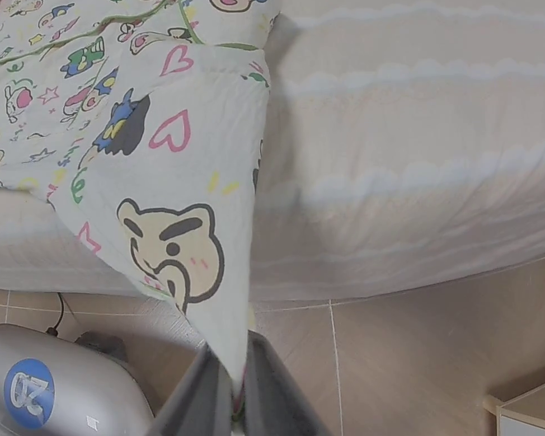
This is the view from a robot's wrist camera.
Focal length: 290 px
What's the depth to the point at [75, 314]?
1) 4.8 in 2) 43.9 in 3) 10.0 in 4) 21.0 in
4
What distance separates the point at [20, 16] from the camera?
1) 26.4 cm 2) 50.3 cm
1
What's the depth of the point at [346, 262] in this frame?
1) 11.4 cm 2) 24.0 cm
2
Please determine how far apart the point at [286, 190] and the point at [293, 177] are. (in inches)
0.3 in
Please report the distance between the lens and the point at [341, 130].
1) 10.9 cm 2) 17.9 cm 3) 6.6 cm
2
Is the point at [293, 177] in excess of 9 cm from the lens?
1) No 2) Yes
2
